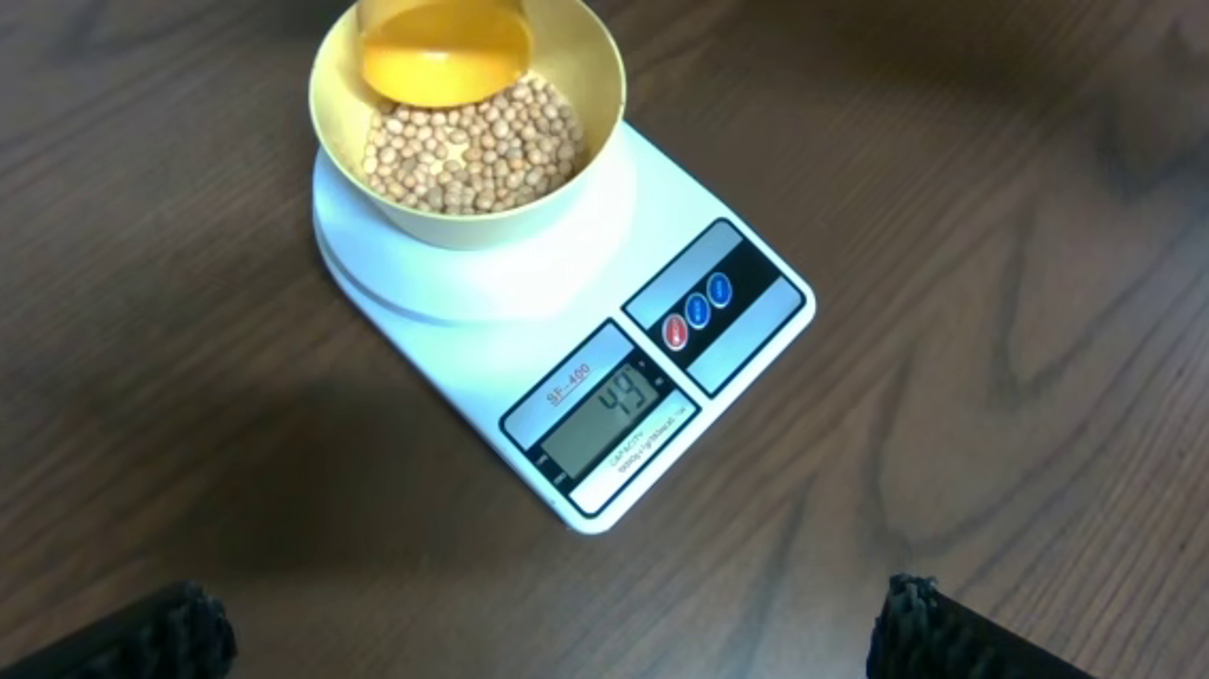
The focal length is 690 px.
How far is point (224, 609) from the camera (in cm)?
27.4
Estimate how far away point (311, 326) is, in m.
0.315
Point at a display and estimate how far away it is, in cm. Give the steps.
Pixel: (624, 396)
Edges: (556, 463), (644, 379)
Apparent size = √((644 − 556)² + (463 − 379)²) = 122 px
Physical size ≈ 5.1 cm
Distance = focal length × physical size / apparent size = 690 × 5.1 / 122 = 28.8 cm
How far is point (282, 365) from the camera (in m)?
0.308
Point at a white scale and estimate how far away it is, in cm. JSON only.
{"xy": [590, 333], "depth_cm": 29.3}
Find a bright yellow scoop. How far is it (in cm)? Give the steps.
Pixel: (445, 45)
Edges: (362, 54), (531, 54)
Apparent size = 531 − 362 = 169 px
Physical size ≈ 6.5 cm
Distance = focal length × physical size / apparent size = 690 × 6.5 / 169 = 26.5 cm
